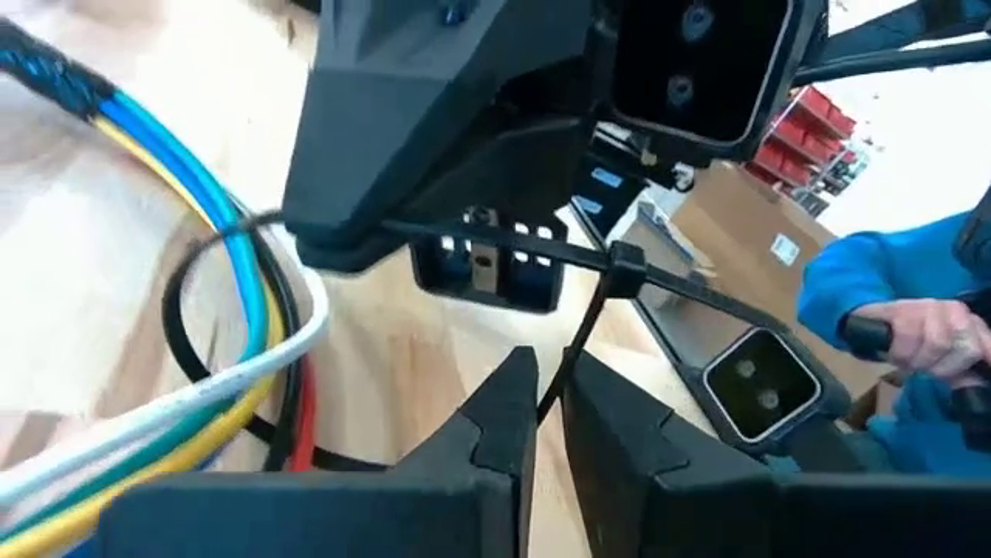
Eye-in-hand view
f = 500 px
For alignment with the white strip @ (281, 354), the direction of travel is left.
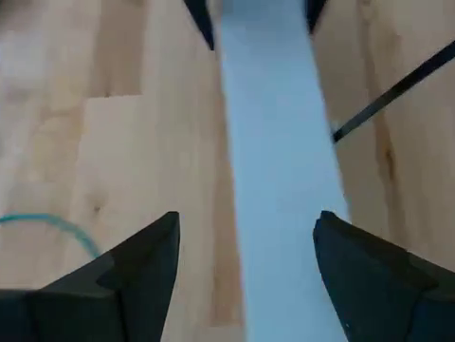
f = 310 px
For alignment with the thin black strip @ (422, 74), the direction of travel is right.
